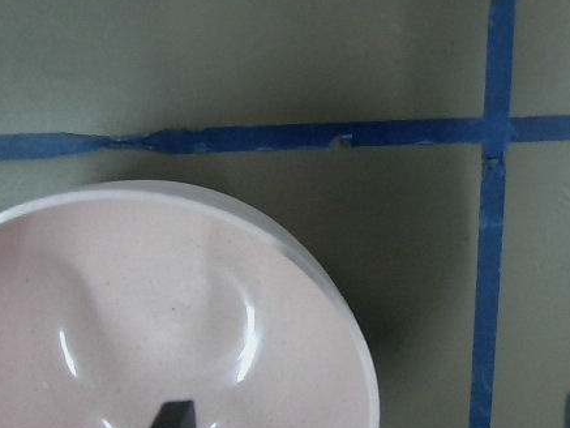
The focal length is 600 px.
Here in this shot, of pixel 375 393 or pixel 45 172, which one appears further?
pixel 45 172

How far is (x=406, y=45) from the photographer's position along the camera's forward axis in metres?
0.211

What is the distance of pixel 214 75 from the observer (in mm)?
218

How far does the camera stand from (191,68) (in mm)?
218

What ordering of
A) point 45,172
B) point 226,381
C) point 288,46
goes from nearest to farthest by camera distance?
point 288,46
point 45,172
point 226,381

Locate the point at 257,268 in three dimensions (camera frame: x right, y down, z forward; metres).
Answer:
(-0.010, 0.021, 0.236)

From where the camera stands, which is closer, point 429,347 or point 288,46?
point 288,46

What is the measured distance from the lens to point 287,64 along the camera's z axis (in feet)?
0.708

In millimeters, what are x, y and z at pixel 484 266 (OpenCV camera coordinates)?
(81, 21, 239)

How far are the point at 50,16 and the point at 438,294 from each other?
17.9cm

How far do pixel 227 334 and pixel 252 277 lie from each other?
28 mm

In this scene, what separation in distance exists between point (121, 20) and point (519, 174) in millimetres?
157

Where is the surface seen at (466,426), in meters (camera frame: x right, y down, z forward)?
(0.080, 0.094, 0.265)

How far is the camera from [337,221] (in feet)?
0.772

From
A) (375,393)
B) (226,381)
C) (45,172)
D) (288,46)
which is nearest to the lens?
(375,393)

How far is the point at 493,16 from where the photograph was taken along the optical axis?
20.7cm

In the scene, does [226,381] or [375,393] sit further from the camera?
[226,381]

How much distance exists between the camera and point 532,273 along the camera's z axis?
0.239 meters

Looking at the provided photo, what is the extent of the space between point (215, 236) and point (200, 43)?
72mm

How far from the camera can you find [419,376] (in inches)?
10.13

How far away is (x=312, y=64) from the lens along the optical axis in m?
0.215

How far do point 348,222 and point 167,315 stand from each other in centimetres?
8.2

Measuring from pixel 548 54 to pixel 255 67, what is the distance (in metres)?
0.107
